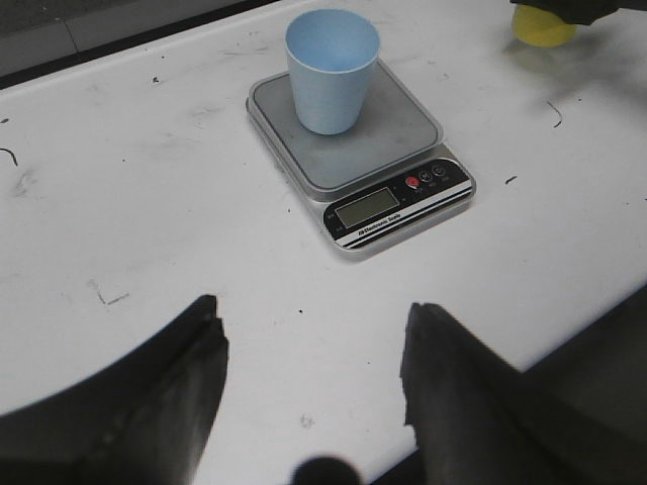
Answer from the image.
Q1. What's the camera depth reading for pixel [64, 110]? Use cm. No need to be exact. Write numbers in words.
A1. Fifty centimetres

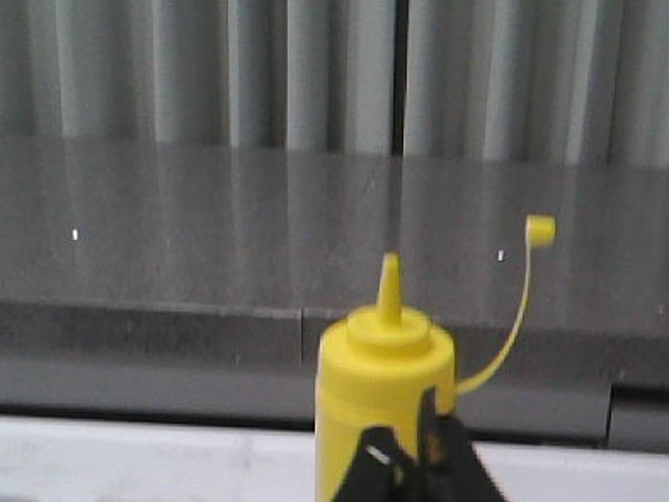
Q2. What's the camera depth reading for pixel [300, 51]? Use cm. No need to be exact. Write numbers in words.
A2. One hundred eighteen centimetres

